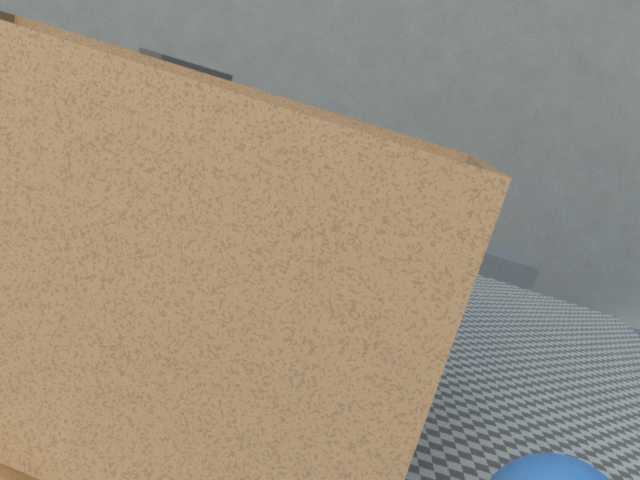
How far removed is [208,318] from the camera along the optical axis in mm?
255

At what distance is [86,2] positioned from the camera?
11.592 feet

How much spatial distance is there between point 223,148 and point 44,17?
12.119ft

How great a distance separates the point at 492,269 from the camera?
1.873 meters

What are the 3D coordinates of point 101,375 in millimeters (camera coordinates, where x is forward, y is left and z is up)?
(267, 84, -52)

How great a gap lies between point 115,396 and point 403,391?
0.111 metres

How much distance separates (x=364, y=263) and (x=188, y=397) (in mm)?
85

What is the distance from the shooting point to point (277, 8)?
3801 millimetres

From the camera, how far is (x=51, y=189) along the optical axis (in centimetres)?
26.0

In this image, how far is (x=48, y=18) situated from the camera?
3.505 m

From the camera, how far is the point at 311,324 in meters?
0.248

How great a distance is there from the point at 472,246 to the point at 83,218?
0.143 m

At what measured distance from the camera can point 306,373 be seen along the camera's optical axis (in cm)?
25.1

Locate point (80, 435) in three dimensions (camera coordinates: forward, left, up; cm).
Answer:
(27.2, 9.4, -7.7)

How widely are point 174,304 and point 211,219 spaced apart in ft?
0.117

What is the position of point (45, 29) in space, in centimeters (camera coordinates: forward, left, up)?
(56.1, 22.3, 17.1)

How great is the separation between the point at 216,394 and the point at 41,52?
0.142 meters

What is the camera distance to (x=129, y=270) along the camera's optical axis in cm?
25.8
